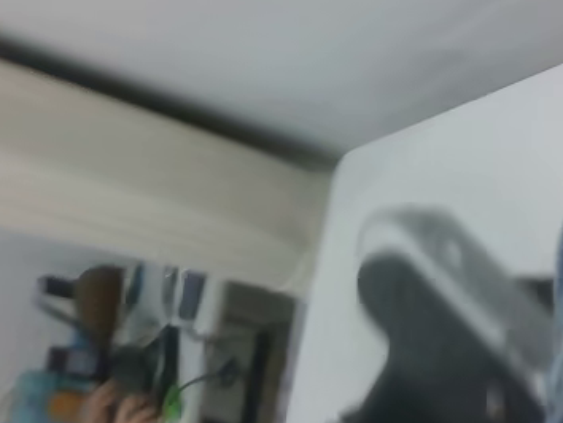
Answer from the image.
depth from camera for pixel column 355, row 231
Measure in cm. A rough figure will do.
roughly 88 centimetres
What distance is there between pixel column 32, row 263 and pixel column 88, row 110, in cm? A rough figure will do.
roughly 156 centimetres
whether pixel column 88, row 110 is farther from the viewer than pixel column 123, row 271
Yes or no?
no
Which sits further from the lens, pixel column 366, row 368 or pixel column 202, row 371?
pixel column 202, row 371
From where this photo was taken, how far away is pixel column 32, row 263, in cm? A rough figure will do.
roughly 237 centimetres
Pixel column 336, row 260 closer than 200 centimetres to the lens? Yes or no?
yes
